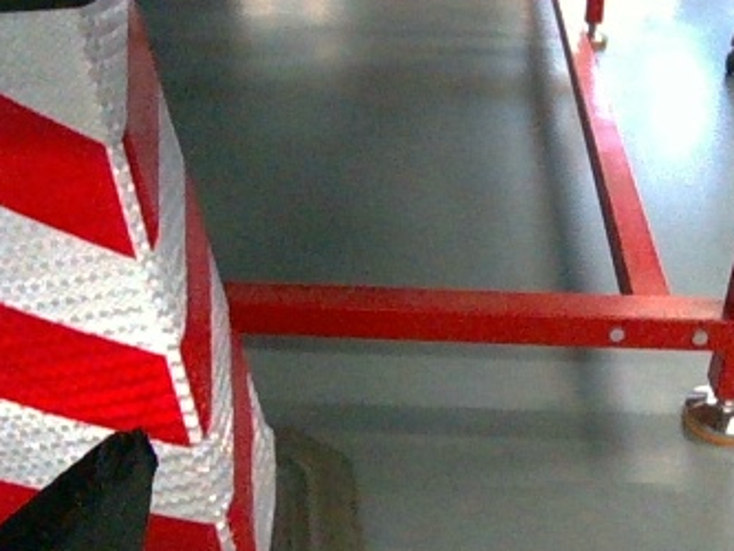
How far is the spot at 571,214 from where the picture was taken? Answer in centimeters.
131.5
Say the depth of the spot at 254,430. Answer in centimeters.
68.6
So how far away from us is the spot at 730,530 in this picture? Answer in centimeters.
78.9
